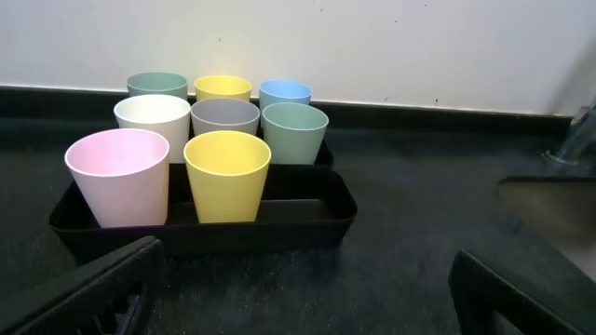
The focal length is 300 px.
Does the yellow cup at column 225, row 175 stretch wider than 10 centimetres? No.
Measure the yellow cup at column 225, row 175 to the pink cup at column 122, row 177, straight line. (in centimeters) 7.5 centimetres.
